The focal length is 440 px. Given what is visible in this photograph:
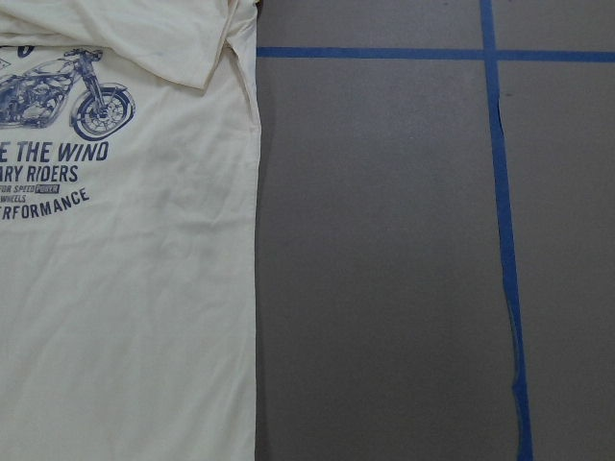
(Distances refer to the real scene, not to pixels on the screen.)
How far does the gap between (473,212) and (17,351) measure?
330 mm

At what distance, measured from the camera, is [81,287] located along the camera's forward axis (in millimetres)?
311

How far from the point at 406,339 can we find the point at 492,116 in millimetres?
185

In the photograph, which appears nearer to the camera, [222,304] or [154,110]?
[222,304]

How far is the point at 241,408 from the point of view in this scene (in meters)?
0.28

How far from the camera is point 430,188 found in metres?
0.33

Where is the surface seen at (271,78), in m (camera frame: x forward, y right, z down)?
(0.363, -0.030, -0.123)

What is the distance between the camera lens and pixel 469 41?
367 mm

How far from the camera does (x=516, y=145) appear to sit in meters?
0.34

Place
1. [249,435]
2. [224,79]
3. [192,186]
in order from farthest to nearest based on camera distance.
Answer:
[224,79] > [192,186] > [249,435]

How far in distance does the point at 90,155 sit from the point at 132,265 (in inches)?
3.78

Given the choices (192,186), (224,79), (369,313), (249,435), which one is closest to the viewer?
(249,435)

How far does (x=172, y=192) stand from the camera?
33.5 cm

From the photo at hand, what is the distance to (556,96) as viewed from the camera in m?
0.35

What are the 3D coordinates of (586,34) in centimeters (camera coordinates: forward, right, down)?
(36.5, 23.0, -16.1)

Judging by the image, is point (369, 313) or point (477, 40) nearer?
point (369, 313)

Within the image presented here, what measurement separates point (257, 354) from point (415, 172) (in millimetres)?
174

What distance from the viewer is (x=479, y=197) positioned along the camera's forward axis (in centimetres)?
32.4

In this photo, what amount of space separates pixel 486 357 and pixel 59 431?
0.28 meters

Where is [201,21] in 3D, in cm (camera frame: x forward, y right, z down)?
(38.1, -9.2, -17.8)

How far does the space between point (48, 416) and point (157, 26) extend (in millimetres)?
311

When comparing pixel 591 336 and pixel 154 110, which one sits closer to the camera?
pixel 591 336

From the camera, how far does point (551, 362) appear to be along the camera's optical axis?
0.944ft
